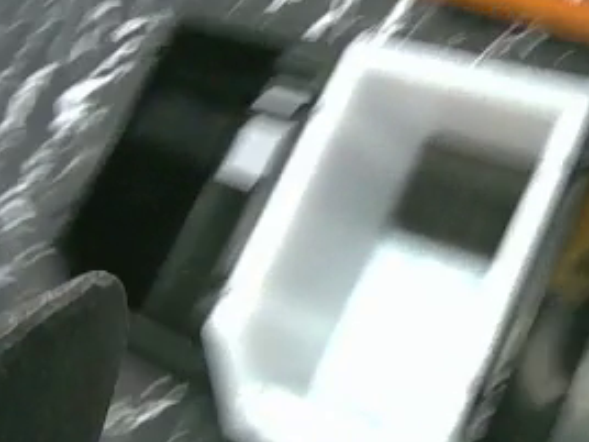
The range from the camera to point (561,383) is 356 millimeters.
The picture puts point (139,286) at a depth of 497 millimeters.
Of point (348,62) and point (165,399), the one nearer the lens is point (348,62).
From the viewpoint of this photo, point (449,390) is 305 millimeters away.
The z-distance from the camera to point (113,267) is 481 millimeters.
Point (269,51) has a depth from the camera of 486 millimeters.
